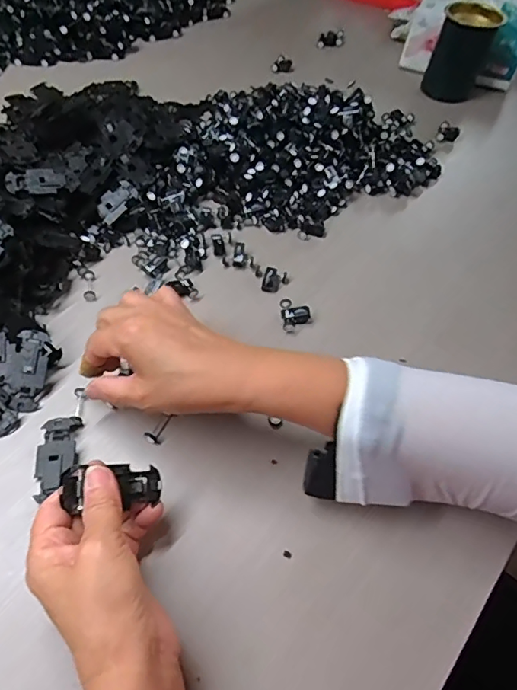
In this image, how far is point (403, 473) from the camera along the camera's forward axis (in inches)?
12.80

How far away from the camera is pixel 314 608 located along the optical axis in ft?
1.07

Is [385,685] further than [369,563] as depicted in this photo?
No

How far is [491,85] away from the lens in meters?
0.77

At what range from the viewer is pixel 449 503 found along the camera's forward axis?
0.35 meters

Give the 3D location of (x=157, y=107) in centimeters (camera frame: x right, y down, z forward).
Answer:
(-12.3, -28.5, 59.8)

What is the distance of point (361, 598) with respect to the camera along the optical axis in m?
0.33

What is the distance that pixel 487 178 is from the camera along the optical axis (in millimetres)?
657

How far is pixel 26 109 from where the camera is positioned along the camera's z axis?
592mm

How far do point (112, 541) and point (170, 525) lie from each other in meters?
0.09

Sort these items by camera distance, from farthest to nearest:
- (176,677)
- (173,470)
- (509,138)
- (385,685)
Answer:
(509,138) → (173,470) → (385,685) → (176,677)

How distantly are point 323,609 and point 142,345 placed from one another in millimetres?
210

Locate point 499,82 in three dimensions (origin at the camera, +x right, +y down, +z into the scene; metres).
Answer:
(0.339, -0.373, 0.758)

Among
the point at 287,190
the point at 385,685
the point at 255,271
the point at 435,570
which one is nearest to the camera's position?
the point at 385,685

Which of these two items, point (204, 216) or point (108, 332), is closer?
point (108, 332)

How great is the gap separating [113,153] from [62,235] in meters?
0.12

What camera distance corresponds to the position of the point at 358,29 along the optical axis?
84.3 cm

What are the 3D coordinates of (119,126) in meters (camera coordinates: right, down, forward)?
(-0.158, -0.246, 0.554)

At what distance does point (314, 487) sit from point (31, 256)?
32.7 cm

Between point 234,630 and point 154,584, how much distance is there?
59 millimetres

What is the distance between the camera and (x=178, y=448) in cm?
38.3

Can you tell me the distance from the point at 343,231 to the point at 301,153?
10.0 cm

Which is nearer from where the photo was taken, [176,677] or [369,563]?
[176,677]
